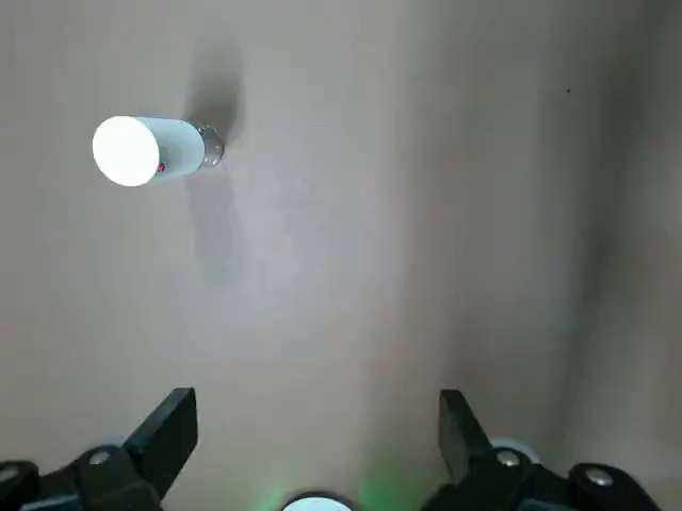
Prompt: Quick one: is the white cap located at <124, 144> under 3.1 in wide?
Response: Yes

